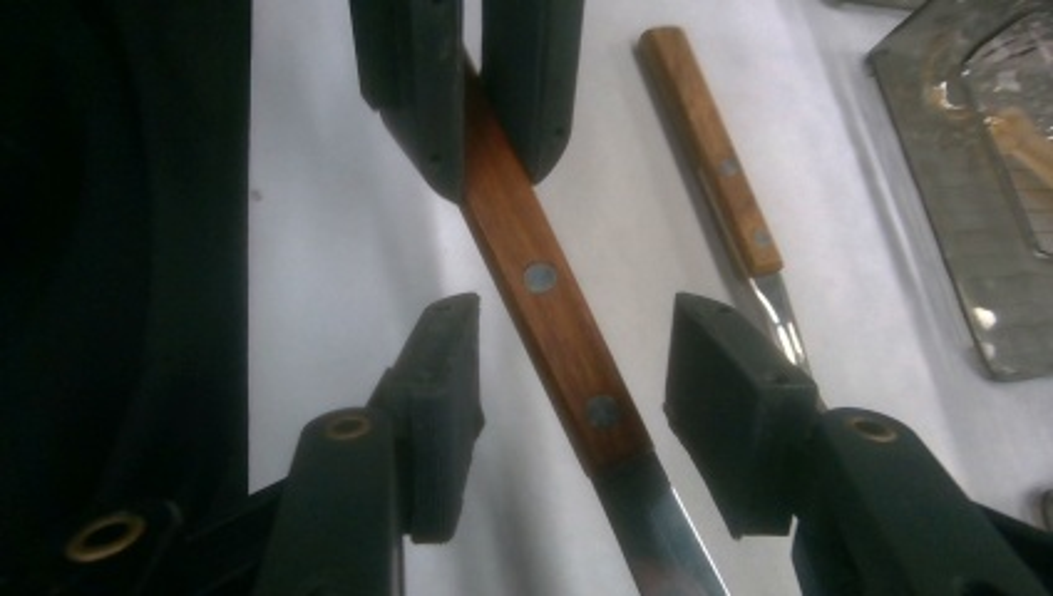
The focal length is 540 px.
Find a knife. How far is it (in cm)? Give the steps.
Location: (666, 557)
Edges: (534, 365), (599, 334)
Apparent size = √((599 - 534)² + (365 - 334)²) = 72 px
Actual size ≈ 1.3 cm
Depth = focal length × actual size / apparent size = 540 × 1.3 / 72 = 9.8 cm
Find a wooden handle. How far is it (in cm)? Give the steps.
Location: (666, 55)
Edges: (691, 160), (732, 141)
Apparent size = √((732 - 691)² + (160 - 141)²) = 45 px
Actual size ≈ 1.5 cm
Depth = focal length × actual size / apparent size = 540 × 1.5 / 45 = 18.0 cm
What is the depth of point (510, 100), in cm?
10.6
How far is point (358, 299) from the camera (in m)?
0.143
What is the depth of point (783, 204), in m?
0.197
